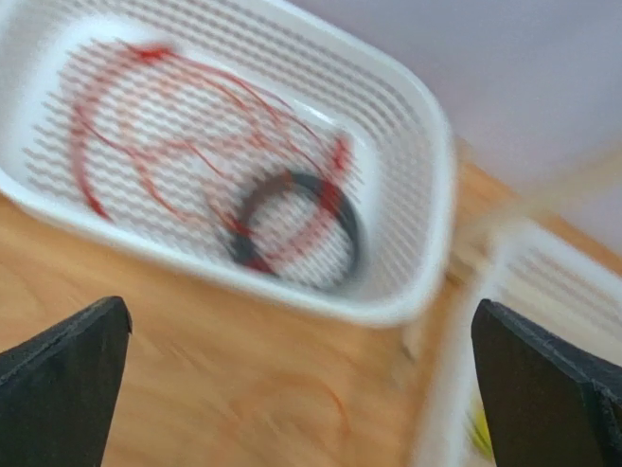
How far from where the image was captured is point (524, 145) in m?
0.614

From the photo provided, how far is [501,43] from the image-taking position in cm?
52.2

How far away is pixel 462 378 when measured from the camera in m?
0.427

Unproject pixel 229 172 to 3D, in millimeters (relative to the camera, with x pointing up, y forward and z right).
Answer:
(51, 516, -69)

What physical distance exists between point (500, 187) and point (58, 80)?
451 mm

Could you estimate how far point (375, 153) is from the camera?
0.581 meters

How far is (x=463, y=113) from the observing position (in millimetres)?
603

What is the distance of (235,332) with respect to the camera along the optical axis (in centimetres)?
47.7

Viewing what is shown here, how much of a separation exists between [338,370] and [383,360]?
0.046 metres

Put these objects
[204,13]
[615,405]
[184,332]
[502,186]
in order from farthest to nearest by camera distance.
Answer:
[502,186]
[204,13]
[184,332]
[615,405]

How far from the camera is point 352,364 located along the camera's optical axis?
0.513 meters

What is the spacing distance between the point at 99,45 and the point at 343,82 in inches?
8.22

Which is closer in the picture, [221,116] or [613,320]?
[221,116]

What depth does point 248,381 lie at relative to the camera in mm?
468

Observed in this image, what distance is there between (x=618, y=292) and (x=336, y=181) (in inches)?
10.50

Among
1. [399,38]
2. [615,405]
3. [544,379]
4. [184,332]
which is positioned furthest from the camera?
[399,38]

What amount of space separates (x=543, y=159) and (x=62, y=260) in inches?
18.24

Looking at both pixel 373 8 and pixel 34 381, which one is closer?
pixel 34 381

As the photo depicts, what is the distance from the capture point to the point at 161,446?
424 mm

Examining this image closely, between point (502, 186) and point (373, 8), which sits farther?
point (502, 186)

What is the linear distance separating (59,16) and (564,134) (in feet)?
1.502

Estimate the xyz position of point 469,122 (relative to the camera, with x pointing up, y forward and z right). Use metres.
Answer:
(0.109, 0.610, 0.156)

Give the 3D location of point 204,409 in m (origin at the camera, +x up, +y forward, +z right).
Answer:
(-0.129, 0.446, -0.078)
